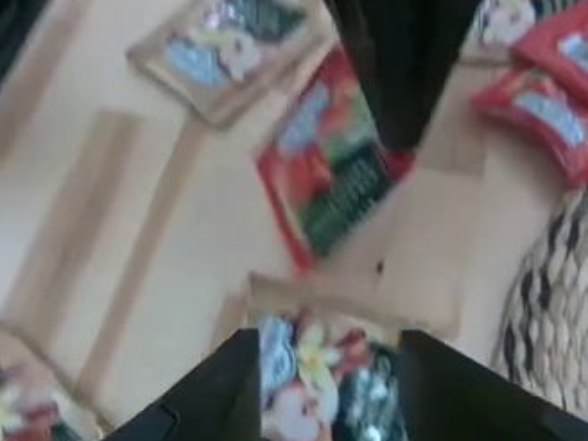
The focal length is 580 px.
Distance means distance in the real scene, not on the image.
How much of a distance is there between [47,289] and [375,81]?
153mm

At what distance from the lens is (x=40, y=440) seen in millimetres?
196

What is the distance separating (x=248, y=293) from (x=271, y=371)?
0.106 feet

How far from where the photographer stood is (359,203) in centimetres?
18.3

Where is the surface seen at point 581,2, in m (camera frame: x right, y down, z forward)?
(0.132, -0.100, 0.276)

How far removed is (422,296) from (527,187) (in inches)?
2.61

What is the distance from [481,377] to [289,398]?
0.126m

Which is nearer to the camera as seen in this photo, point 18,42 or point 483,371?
point 483,371

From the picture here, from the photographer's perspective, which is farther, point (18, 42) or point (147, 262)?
point (18, 42)

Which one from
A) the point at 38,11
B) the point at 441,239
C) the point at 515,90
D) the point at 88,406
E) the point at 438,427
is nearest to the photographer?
the point at 438,427

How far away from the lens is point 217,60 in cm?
27.8

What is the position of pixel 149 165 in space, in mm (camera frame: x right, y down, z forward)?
(-63, -24, 254)

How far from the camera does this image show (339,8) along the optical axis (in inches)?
6.61

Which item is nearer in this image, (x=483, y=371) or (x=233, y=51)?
(x=483, y=371)

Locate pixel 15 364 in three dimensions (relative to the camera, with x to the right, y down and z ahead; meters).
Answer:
(-0.103, 0.053, 0.209)

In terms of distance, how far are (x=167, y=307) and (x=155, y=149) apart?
0.246ft

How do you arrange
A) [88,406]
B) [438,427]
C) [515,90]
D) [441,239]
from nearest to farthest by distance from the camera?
[438,427]
[88,406]
[441,239]
[515,90]

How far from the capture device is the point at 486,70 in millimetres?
270

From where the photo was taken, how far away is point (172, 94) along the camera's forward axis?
272mm

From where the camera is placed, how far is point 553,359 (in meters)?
0.203

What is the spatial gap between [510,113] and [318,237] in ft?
0.369

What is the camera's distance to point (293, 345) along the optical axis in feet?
0.683

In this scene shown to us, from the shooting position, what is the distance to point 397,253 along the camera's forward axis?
230mm
